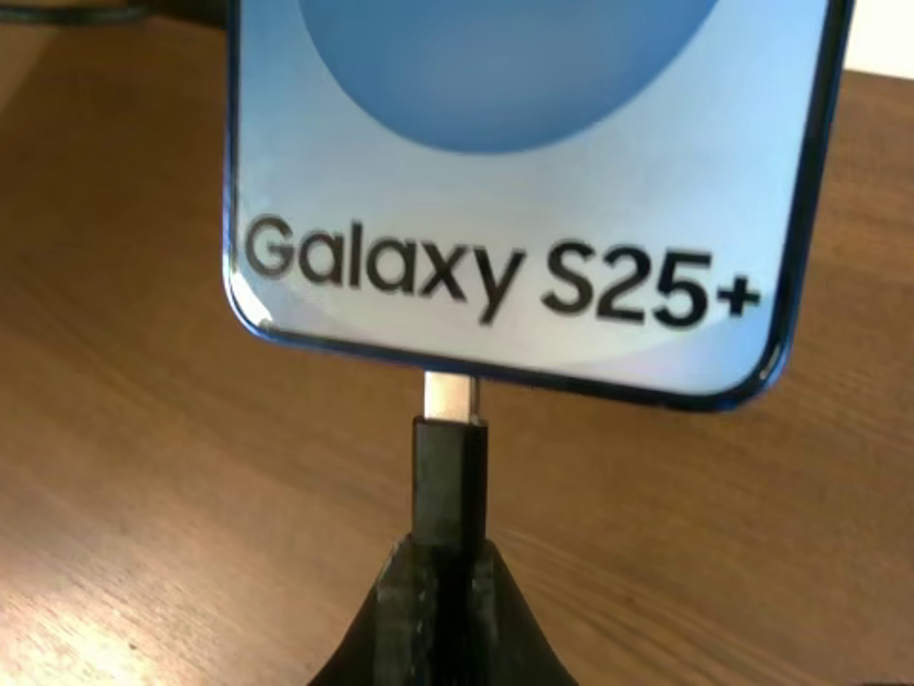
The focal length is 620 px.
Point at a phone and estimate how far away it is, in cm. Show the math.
Position in the image: (524, 168)
Opposite edges: (227, 204), (815, 204)
Span in the image = 815 - 227 = 588 px
Real span ~ 7.1 cm
Distance = focal length * real span / span in the image = 620 * 7.1 / 588 = 7.5 cm
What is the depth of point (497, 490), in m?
0.397
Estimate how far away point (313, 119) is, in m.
0.078
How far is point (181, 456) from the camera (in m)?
0.469
